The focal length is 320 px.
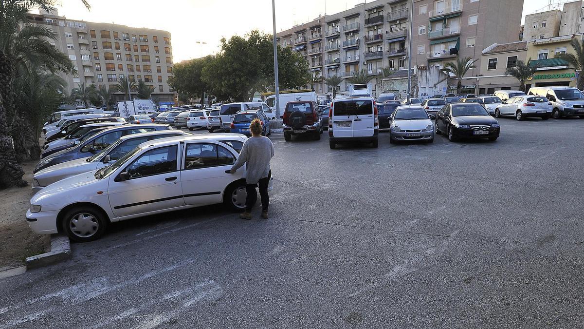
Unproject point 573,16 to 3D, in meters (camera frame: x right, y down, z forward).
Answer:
(42.35, -22.25, 47.78)

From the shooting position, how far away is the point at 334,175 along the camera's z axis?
330 inches

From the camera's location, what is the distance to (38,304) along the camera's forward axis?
345cm

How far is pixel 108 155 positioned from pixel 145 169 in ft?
8.47

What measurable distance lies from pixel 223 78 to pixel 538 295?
33.1 meters

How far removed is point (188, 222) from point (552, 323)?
493cm

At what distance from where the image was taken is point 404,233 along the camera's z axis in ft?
15.3

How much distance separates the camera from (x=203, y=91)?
184 ft

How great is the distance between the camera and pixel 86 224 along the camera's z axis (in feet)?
16.3

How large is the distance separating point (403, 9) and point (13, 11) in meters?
56.3

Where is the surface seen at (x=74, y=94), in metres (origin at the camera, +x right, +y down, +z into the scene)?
(-37.60, -12.13, 54.97)

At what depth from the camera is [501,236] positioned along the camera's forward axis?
440 cm

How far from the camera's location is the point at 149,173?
533 centimetres

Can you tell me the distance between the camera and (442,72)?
45062 millimetres

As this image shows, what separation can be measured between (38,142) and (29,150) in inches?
57.3

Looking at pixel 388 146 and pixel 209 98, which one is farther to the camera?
pixel 209 98

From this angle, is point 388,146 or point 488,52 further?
point 488,52

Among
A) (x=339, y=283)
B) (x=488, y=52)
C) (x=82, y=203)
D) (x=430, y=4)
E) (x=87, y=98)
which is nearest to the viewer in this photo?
(x=339, y=283)

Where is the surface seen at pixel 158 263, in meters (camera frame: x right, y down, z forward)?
(-1.74, 1.30, 4.16)

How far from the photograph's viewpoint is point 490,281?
338cm

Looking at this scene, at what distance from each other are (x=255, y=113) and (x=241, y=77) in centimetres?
1624

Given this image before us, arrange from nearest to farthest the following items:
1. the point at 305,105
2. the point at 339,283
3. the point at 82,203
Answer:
the point at 339,283 < the point at 82,203 < the point at 305,105

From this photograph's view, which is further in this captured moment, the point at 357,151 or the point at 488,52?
the point at 488,52
